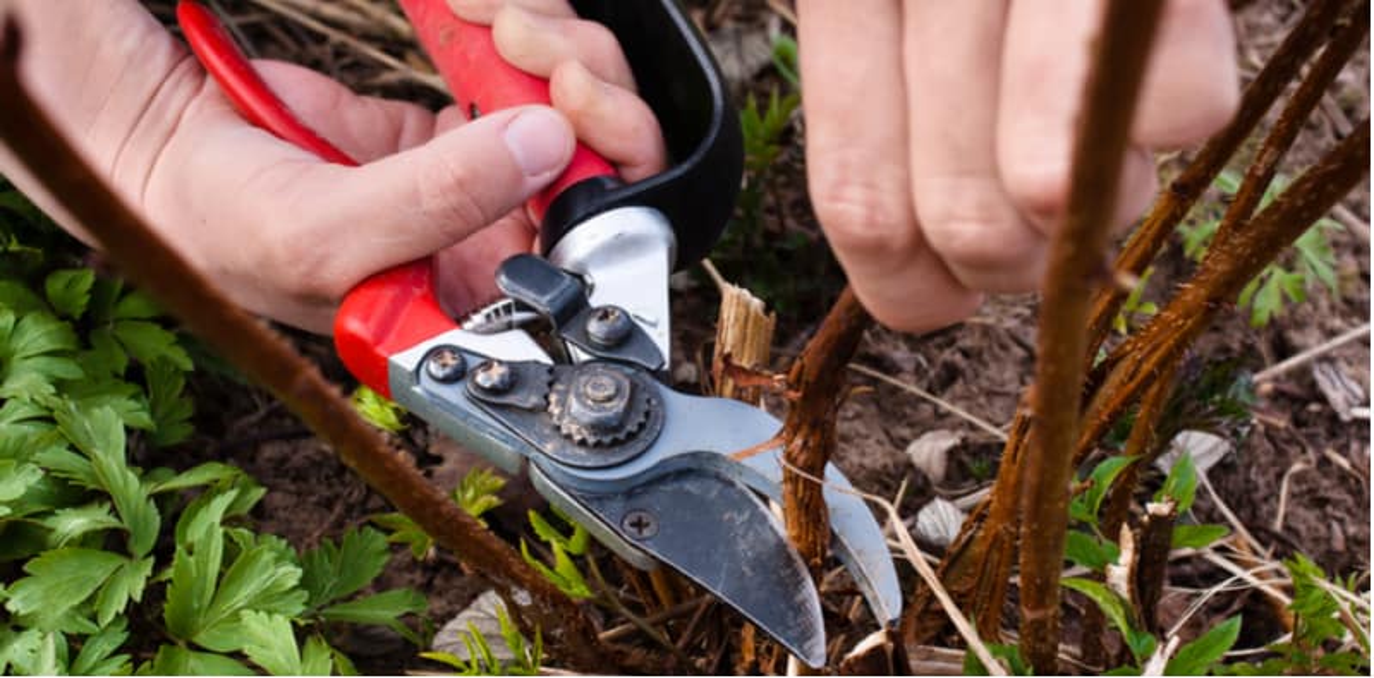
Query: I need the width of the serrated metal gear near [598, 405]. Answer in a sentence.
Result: The estimated width of the serrated metal gear near [598, 405] is 2.1 centimetres.
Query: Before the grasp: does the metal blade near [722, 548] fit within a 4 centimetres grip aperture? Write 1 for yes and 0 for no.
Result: 1
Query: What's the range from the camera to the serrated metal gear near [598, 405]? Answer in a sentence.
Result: From where the picture was taken, the serrated metal gear near [598, 405] is about 41.5 centimetres away.
